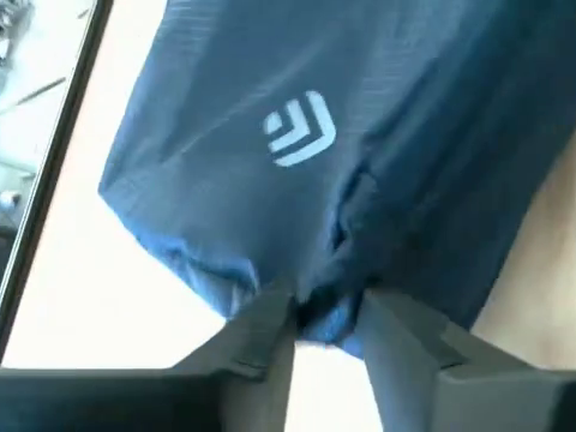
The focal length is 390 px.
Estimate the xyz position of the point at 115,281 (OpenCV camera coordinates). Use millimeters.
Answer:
(-166, 63, 373)

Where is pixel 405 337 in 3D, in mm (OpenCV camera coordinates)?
(21, 22, 68)

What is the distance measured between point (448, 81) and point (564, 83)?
0.06 meters

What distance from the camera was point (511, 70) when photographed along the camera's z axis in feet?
0.44

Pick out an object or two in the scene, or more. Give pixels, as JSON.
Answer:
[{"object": "pale logo", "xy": [299, 127]}]

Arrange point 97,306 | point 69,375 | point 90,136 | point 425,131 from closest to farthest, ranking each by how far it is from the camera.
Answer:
point 69,375
point 425,131
point 97,306
point 90,136

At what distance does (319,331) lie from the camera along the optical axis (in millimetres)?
96

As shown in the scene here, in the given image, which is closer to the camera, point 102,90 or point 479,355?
point 479,355

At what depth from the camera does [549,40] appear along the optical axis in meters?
0.14

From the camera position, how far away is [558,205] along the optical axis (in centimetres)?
15.9

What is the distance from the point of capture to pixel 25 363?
0.45 metres

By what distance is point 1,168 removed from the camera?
11.271ft

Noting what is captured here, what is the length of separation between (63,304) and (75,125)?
0.27 meters

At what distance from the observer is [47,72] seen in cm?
362.3

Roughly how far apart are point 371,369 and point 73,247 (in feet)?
1.49

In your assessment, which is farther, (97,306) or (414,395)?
(97,306)

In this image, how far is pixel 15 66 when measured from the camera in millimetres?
4264
